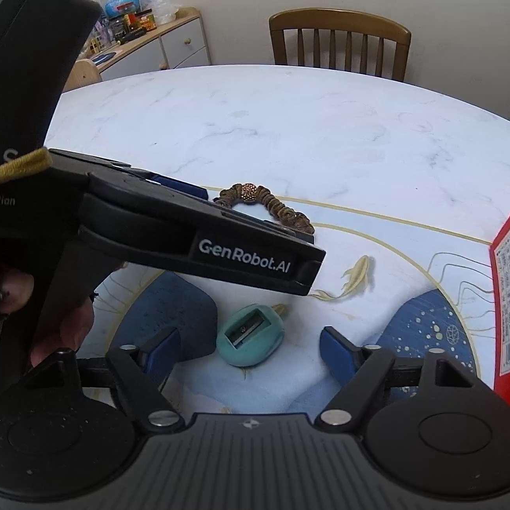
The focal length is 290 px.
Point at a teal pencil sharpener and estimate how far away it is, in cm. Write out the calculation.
Pixel: (250, 337)
Edges: (225, 362), (276, 311)
Size in pixels = √((276 - 225)² + (362 - 311)²) = 72 px
Real size ≈ 4.0 cm
Distance = focal length · real size / size in pixels = 290 · 4.0 / 72 = 16.1 cm
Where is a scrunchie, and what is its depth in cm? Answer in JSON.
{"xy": [273, 206], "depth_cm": 21.7}
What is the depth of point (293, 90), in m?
0.34
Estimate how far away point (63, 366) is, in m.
0.07
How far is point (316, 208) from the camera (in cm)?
22.1
